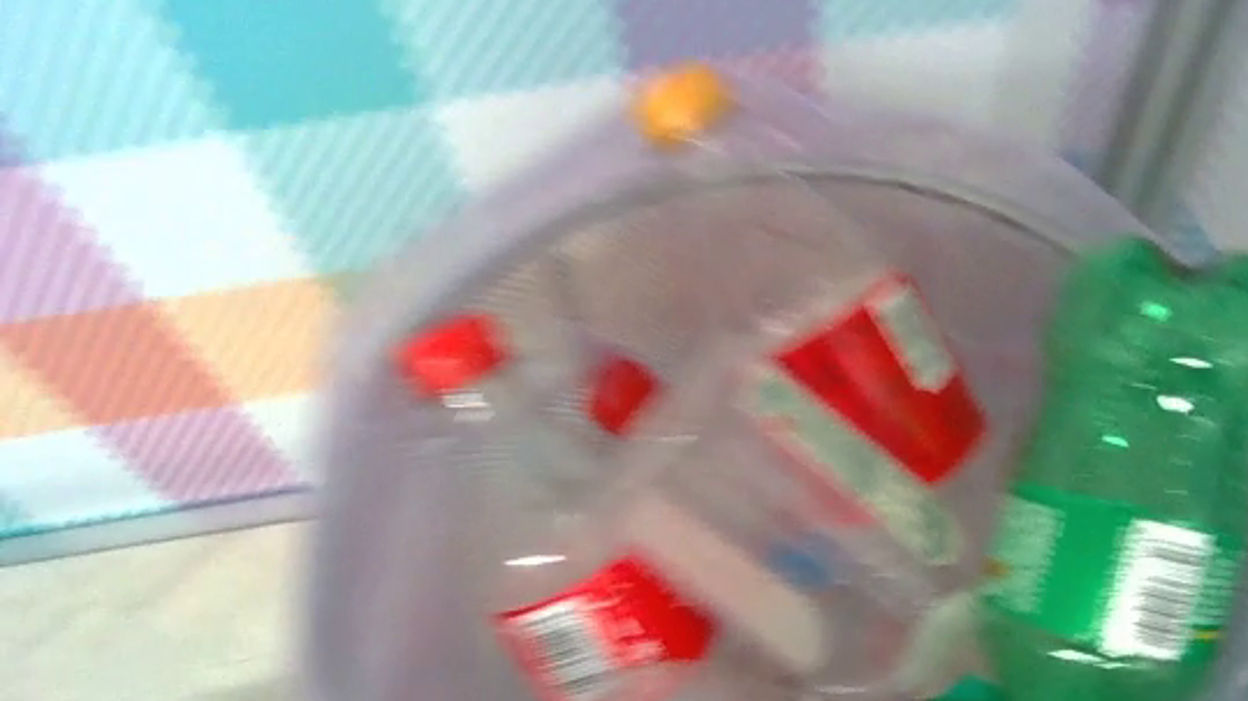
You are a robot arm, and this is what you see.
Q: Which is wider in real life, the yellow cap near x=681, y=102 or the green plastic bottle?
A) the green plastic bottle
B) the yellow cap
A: A
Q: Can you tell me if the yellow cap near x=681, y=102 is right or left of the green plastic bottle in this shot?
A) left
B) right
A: A
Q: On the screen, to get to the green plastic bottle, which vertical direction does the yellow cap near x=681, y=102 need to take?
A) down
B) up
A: A
